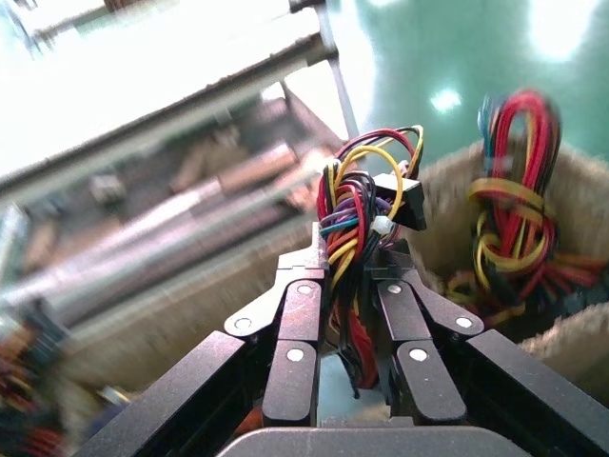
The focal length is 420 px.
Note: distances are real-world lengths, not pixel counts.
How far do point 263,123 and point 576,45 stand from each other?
1.640m

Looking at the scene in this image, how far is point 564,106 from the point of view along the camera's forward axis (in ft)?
5.634

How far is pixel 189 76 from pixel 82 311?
0.680 metres

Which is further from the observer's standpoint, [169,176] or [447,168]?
[169,176]

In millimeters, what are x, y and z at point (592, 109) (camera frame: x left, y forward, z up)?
(-1167, 1653, 481)

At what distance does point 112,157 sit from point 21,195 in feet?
0.626

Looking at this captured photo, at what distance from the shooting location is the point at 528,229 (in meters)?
0.231

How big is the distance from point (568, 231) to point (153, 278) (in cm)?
105.3

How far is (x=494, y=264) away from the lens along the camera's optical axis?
233mm

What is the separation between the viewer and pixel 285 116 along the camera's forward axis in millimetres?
1482

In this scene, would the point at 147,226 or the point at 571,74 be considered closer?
the point at 147,226

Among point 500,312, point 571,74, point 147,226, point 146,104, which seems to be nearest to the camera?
point 500,312

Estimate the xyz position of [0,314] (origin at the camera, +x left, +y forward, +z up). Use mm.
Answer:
(799, 1093, -227)

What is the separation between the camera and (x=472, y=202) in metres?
0.247

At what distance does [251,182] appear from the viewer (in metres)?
1.247

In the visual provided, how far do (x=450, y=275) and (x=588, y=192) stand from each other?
0.093m

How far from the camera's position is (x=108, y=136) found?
836 millimetres

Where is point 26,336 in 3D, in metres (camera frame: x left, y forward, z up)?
(0.144, 0.214, -0.056)

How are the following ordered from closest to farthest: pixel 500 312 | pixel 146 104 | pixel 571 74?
1. pixel 500 312
2. pixel 146 104
3. pixel 571 74

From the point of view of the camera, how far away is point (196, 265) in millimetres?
1121

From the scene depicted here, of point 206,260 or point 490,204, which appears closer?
point 490,204

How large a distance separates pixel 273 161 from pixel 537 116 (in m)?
1.110

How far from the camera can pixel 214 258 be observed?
1108 millimetres
